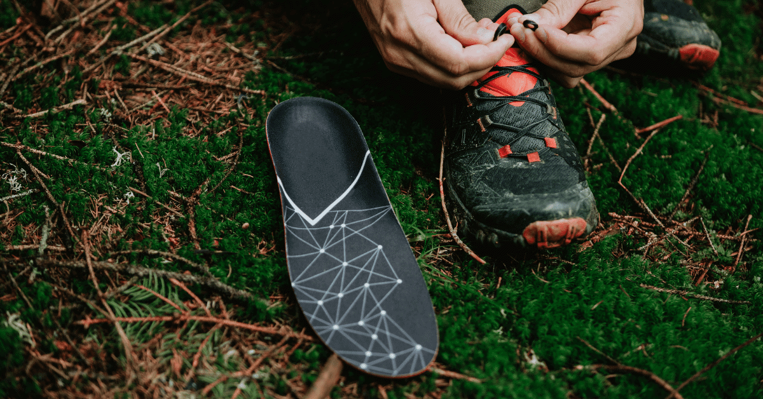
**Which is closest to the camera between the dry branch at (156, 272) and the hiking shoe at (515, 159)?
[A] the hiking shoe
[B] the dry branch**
B

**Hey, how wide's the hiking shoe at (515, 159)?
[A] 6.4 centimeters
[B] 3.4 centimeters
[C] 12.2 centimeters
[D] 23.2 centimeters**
C

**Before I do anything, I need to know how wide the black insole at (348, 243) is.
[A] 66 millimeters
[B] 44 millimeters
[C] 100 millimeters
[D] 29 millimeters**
C

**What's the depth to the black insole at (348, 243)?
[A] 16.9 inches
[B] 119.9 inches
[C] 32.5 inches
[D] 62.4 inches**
A

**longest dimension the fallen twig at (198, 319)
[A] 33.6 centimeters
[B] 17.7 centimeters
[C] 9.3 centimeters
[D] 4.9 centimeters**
B

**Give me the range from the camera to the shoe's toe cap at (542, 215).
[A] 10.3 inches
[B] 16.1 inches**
B

